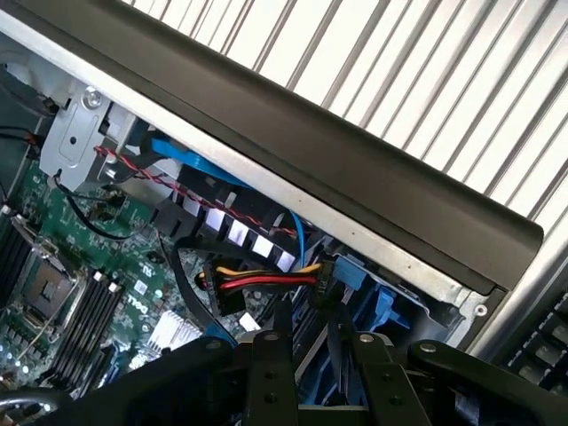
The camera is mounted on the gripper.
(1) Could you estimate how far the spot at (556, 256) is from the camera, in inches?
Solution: 11.5
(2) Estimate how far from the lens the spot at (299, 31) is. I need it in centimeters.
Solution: 33.2
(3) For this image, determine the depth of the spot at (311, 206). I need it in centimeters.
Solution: 16.2
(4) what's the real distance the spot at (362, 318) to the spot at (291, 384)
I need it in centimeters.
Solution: 14.3
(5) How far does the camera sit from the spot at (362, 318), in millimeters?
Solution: 212
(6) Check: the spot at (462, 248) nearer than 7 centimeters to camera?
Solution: No.
